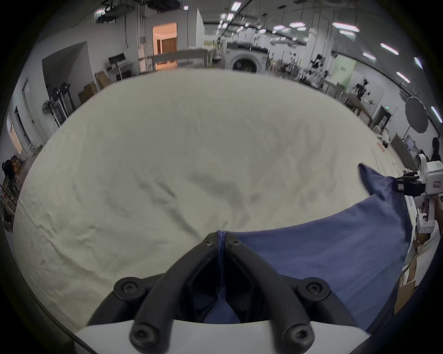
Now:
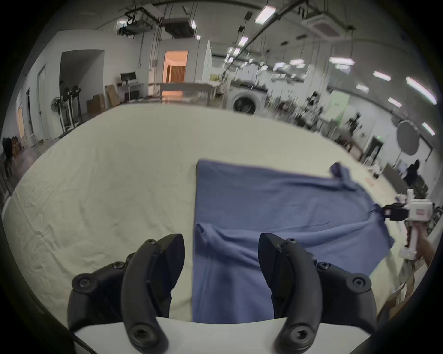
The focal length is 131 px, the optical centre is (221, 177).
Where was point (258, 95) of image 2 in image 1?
[258, 56]
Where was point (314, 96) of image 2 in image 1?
[318, 59]
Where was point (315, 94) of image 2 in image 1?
[319, 57]
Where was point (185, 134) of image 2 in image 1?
[182, 94]
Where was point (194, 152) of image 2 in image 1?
[193, 109]
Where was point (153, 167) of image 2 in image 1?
[149, 130]
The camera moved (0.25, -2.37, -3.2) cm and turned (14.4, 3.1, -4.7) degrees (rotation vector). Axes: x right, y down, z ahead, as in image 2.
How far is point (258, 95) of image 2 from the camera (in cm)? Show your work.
In image 1: (258, 56)
Lens distortion: too large to triangulate
Depth ≈ 165.9 cm
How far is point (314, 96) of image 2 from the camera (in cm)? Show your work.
In image 1: (318, 59)
Lens distortion: too large to triangulate
Depth ≈ 339.2 cm
